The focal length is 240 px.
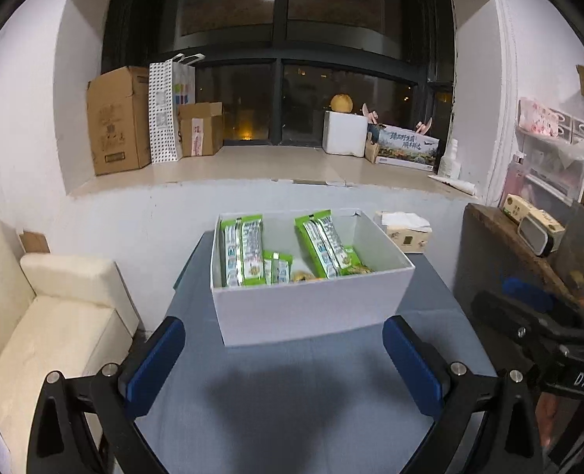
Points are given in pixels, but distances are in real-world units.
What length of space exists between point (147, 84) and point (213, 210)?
585 millimetres

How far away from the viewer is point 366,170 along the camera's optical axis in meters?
0.77

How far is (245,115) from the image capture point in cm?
100.3

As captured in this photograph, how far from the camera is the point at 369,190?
2.057 ft

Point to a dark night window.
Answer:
(283, 29)

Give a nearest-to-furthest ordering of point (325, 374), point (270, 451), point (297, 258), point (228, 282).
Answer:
point (270, 451), point (325, 374), point (228, 282), point (297, 258)

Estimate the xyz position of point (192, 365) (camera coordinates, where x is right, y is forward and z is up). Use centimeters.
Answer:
(-14.2, 28.6, -18.3)

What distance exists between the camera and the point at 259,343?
331 millimetres

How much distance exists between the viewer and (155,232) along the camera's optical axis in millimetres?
638

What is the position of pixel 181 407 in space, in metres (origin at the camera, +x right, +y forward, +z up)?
(-0.142, 0.225, -0.218)

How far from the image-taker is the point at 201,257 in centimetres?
51.1

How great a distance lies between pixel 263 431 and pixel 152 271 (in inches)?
26.48

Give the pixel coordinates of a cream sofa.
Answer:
[48, 313]

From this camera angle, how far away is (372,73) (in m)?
0.91

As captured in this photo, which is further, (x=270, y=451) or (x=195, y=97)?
(x=195, y=97)

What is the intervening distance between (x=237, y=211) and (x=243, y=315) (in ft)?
1.28

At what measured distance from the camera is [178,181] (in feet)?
1.92

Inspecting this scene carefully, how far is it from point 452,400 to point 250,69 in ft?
3.93
